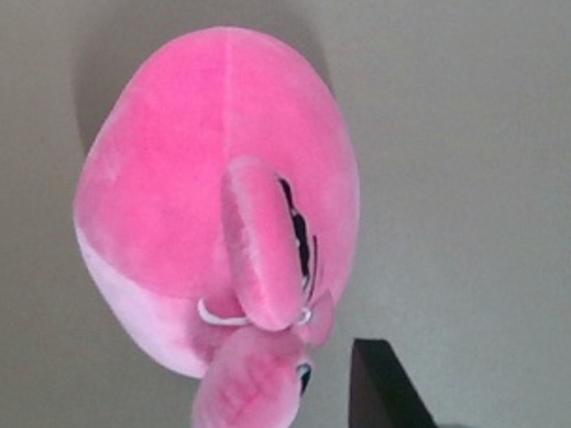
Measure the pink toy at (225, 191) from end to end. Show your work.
Real size: about 16.2 cm
Edges: (167, 367), (276, 39)
Apparent size = sqrt((276 - 167)^2 + (367 - 39)^2) = 346 px
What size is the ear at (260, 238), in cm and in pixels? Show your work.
Real size: about 6.2 cm
Edges: (245, 158), (278, 329)
Apparent size = sqrt((278 - 245)^2 + (329 - 158)^2) = 174 px
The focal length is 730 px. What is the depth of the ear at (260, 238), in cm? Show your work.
Distance = focal length * real size / apparent size = 730 * 6.2 / 174 = 26.0 cm
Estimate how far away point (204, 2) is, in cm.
42.7
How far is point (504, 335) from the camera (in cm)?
44.0
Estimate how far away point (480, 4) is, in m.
0.405
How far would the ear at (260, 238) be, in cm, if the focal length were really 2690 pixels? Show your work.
Distance = focal length * real size / apparent size = 2690 * 6.2 / 174 = 95.9 cm
